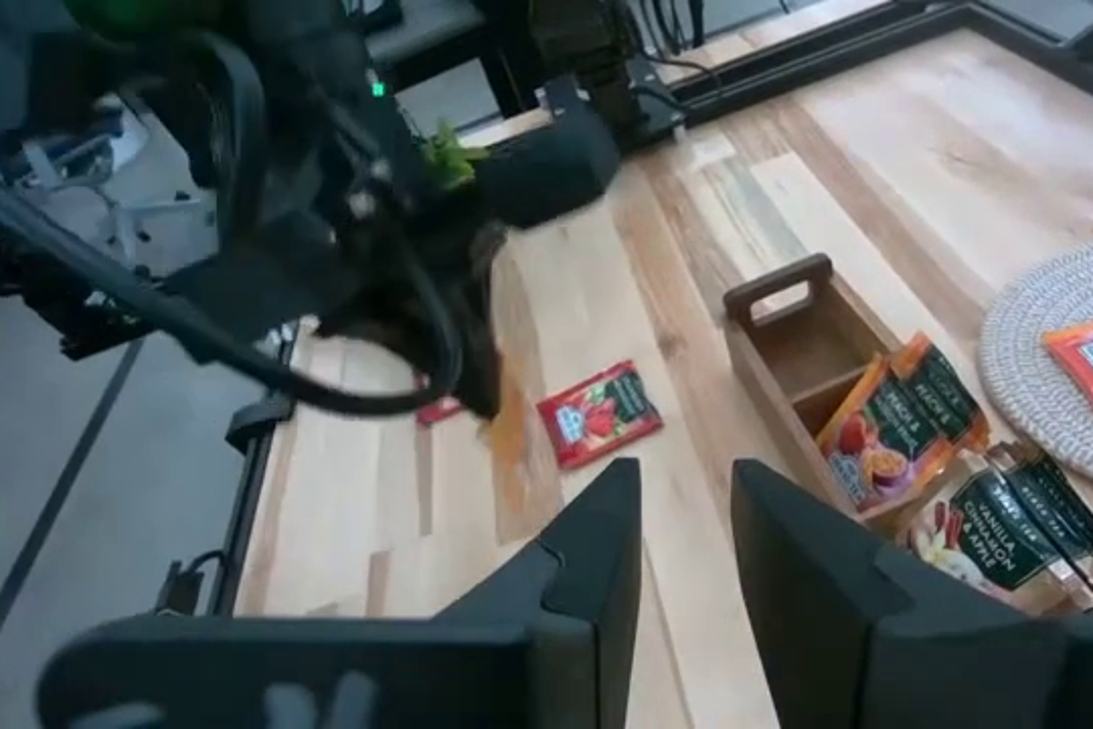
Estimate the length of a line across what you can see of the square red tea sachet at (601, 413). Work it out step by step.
Physical span ≈ 7.0 cm
Edges: (551, 438), (644, 393)
Span in the image = √((644 - 551)² + (438 - 393)²) = 103 px
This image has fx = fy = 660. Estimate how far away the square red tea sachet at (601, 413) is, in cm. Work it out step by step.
Depth = focal length × physical span / span in the image = 660 × 7.0 / 103 = 44.9 cm
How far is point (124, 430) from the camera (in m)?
2.12
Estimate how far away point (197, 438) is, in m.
1.99
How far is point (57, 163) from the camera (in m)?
2.64
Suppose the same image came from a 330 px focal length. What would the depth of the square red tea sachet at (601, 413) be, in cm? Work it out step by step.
Depth = focal length × physical span / span in the image = 330 × 7.0 / 103 = 22.4 cm
